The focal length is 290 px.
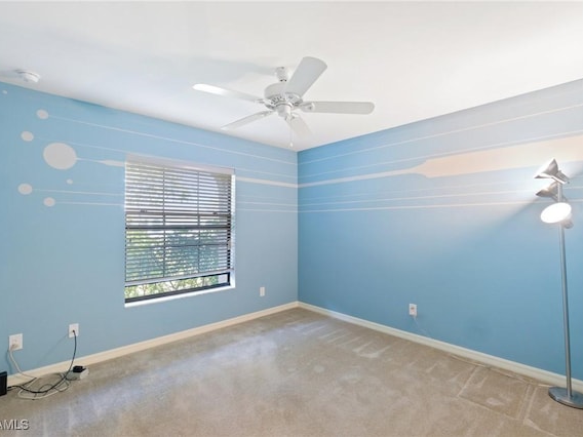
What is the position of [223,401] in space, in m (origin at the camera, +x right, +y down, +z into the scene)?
(-0.49, 1.32, 2.11)

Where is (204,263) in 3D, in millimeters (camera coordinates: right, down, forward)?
(-1050, 542, 3548)

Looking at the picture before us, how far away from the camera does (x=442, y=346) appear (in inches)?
119

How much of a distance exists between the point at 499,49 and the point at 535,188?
125 cm

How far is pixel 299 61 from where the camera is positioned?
200cm

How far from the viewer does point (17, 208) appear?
2323 mm

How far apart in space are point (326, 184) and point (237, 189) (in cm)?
125

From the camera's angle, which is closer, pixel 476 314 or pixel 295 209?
pixel 476 314

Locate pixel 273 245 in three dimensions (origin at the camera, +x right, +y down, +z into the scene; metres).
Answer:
(-0.26, 0.39, 4.20)

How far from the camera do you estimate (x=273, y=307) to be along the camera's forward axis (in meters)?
4.18

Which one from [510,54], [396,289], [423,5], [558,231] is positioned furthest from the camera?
[396,289]

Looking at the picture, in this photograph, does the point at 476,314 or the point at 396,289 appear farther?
the point at 396,289

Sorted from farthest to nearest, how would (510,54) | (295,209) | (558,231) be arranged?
(295,209), (558,231), (510,54)

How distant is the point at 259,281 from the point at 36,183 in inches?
102

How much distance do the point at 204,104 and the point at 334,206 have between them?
6.97ft

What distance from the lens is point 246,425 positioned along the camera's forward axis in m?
1.87

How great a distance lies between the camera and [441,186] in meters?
3.07

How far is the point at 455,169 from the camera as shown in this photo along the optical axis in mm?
2967

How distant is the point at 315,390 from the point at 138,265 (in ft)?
6.87

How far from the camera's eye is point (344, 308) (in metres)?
3.91

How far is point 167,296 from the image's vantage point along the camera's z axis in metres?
3.23

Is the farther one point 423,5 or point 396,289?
point 396,289

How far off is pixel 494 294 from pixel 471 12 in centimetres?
229
